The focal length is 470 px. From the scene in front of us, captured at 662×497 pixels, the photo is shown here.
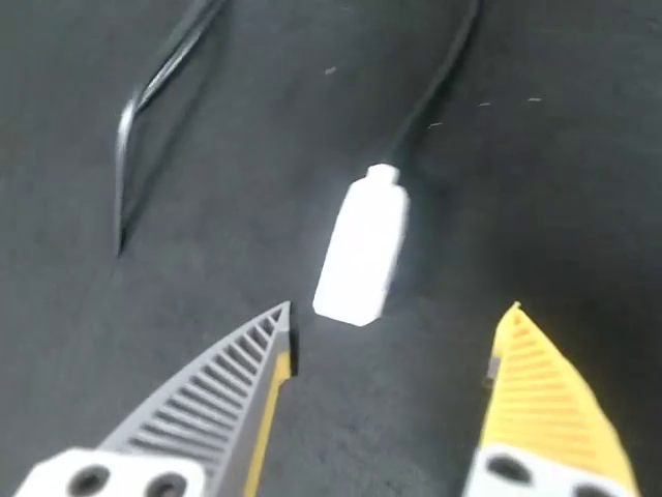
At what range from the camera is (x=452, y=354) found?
0.596 feet

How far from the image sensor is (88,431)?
0.222m

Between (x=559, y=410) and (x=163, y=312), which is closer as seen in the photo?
(x=559, y=410)

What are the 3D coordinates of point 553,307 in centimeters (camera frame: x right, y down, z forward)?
(8.6, 2.3, 17.2)

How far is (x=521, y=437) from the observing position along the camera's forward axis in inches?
3.20

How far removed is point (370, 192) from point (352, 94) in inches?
1.82

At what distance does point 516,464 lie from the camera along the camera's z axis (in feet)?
0.238

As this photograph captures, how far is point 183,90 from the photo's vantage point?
0.205m

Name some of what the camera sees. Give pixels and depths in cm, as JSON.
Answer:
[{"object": "black cloth", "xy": [579, 155], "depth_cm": 16.9}]

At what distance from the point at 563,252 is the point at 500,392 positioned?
98 mm

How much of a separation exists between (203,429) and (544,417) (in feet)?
0.201

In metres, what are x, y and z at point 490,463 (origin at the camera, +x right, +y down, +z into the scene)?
(0.027, 0.034, 0.073)

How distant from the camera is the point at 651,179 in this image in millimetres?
164

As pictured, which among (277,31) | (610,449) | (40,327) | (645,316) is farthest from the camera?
(40,327)

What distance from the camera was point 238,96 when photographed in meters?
0.199

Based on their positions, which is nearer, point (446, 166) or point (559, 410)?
point (559, 410)

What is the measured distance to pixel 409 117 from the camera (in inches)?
7.17

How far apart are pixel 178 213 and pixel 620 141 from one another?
174mm
